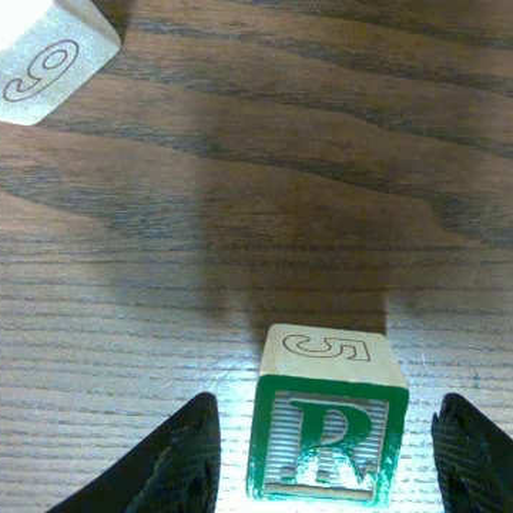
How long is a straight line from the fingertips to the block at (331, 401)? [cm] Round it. ~1 cm.
